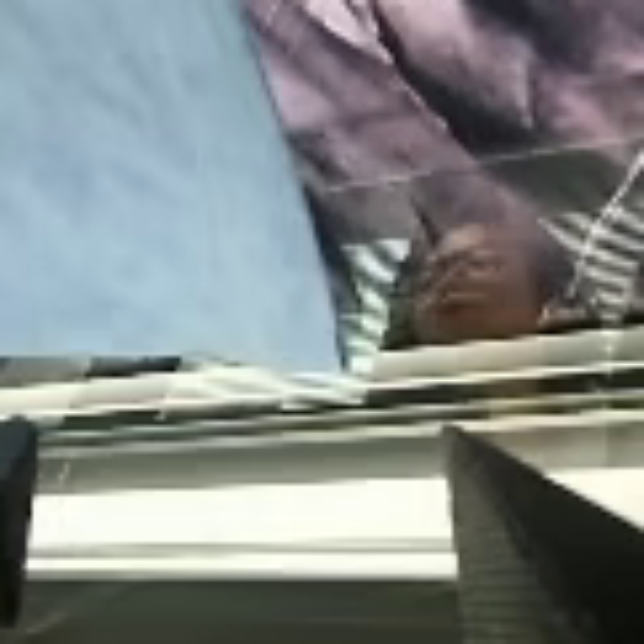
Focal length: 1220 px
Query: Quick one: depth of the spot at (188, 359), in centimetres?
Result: 31 cm, roughly.
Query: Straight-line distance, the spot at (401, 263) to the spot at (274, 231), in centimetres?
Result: Close to 3 cm.
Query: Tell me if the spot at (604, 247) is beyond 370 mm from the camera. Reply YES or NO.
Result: NO
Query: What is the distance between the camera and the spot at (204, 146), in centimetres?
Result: It's about 26 cm away.
